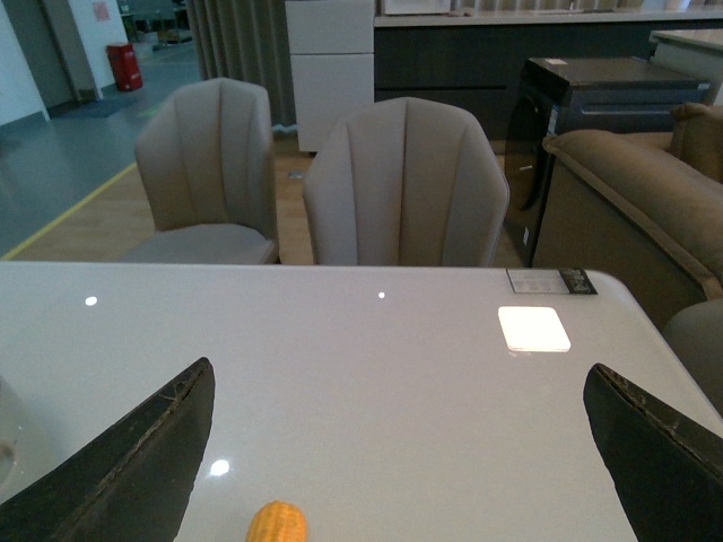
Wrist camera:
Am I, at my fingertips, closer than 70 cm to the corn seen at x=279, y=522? Yes
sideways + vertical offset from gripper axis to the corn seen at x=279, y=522 7.7 cm left, 29.6 cm down
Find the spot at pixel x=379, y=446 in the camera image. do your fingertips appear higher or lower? Higher
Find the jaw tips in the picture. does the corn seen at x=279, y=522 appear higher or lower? Lower
